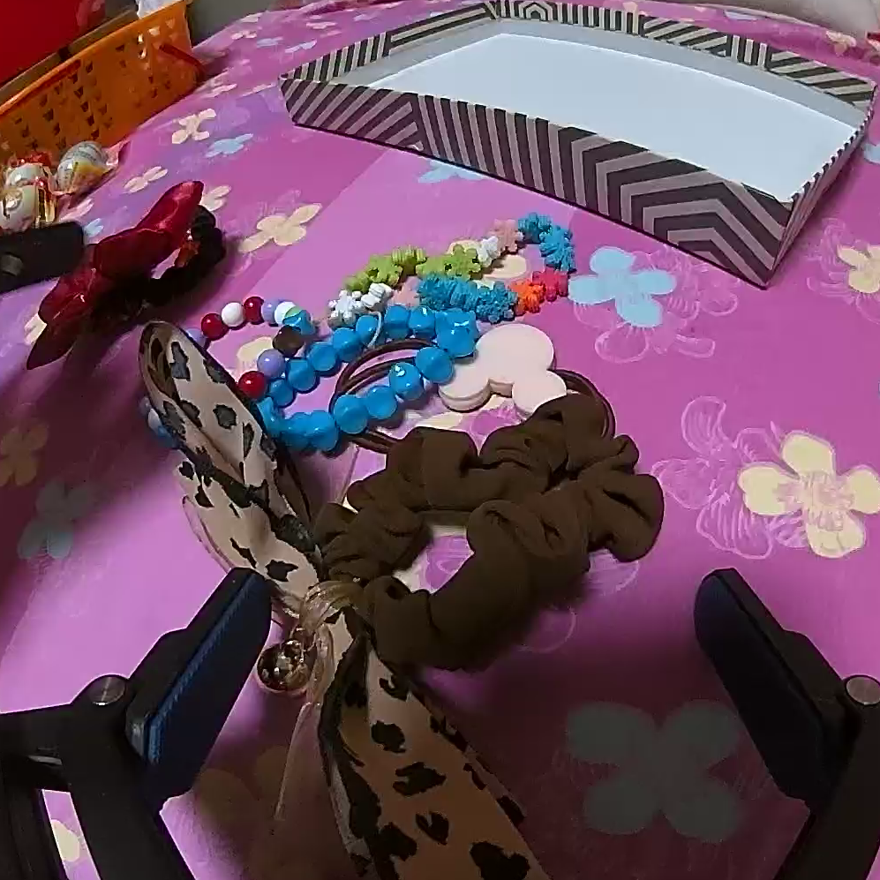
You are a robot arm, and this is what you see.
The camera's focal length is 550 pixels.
**Question:** In pixel coordinates where y counts downward from the top row, which of the brown scrunchie or the leopard-print bow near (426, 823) has the smaller y value?
**Answer:** The brown scrunchie

**Question:** Would the striped shallow box near (721, 221) appear on the left or right if this photo were shown unmirrored?
**Answer:** Right

**Question:** Suppose someone stood far beyond both objects, looking straight back toward the camera. Which would be nearer to them, the leopard-print bow or the brown scrunchie?
**Answer:** The brown scrunchie

